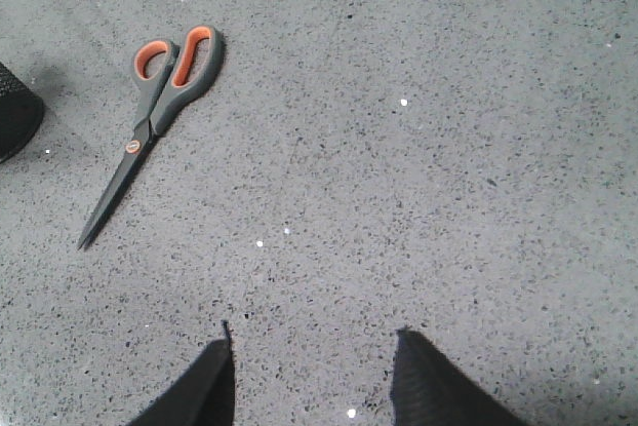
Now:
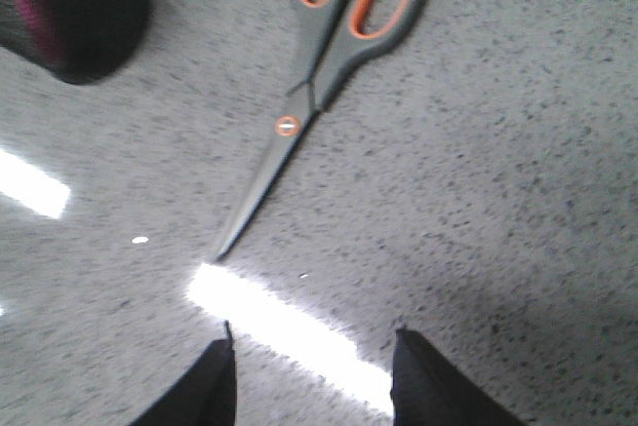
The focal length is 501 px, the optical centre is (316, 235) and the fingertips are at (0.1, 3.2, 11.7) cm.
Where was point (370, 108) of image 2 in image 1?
[192, 127]
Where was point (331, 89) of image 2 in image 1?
[163, 121]
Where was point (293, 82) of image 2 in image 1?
[138, 121]
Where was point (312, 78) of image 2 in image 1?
[149, 116]
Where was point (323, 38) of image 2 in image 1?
[156, 94]
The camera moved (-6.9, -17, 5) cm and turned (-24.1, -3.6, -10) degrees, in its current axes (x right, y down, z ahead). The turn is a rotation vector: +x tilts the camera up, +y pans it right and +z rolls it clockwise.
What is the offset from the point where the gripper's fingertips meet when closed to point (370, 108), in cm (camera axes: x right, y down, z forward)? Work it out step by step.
Same point in image 1: (192, 127)
Lens distortion: small
Without the rotation = (192, 127) rotated by (24.1, 3.6, 10) degrees = (248, -151)
Disparity in y = -151 − 108 = -259 px
Pixels from centre = -151 − 235 = -386 px
Depth = (focal length × move down − pixels from centre × move ahead) / disparity = (501 × (-17) − (-386) × 5) / (-259) = (-8517 − (-1930)) / (-259) = -6587 / (-259) = 25.4 cm
Right of the camera = (x − centre x) × depth / focal length = (370 − 316) × 25.4 / 501 = 2.7 cm
Down from the camera = (y − centre y) × depth / focal length = (108 − 235) × 25.4 / 501 = -6.4 cm
From the fingertips = (right, down, depth) − fingertips = (2.7, -6.4, 25.4) − (0.1, 3.2, 11.7) = (2.6, -9.6, 13.7) cm
Would closing now pinch that exact spot? no
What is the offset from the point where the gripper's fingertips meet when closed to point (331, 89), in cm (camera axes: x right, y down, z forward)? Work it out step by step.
Same point in image 1: (163, 121)
Lens distortion: small
Without the rotation = (163, 121) rotated by (24.1, 3.6, 10) degrees = (214, -166)
Disparity in y = -166 − 89 = -255 px
Pixels from centre = -166 − 235 = -401 px
Depth = (focal length × move down − pixels from centre × move ahead) / disparity = (501 × (-17) − (-401) × 5) / (-255) = (-8517 − (-2005)) / (-255) = -6512 / (-255) = 25.5 cm
Right of the camera = (x − centre x) × depth / focal length = (331 − 316) × 25.5 / 501 = 0.8 cm
Down from the camera = (y − centre y) × depth / focal length = (89 − 235) × 25.5 / 501 = -7.4 cm
From the fingertips = (right, down, depth) − fingertips = (0.8, -7.4, 25.5) − (0.1, 3.2, 11.7) = (0.7, -10.6, 13.8) cm
Would closing now pinch that exact spot? no
